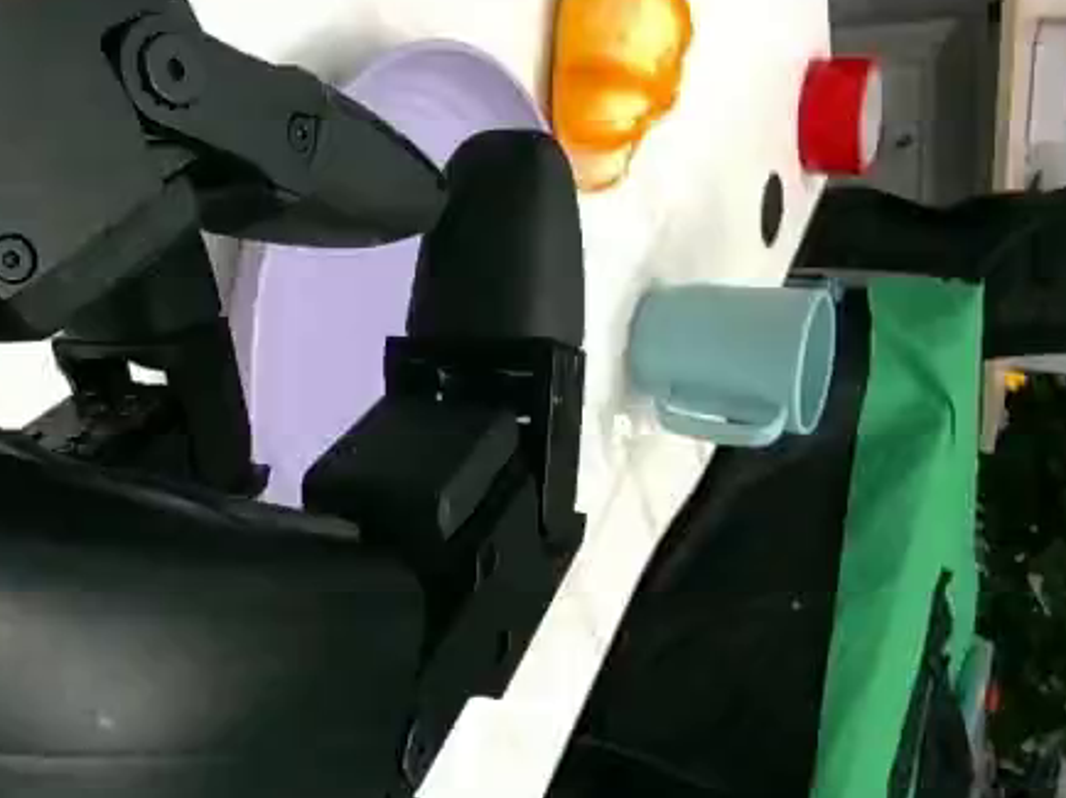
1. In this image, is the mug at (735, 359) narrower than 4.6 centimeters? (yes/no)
No
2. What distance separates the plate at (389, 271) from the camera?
Somewhere near 33.5 centimeters.
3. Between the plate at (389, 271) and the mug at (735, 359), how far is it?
About 23.8 centimeters.
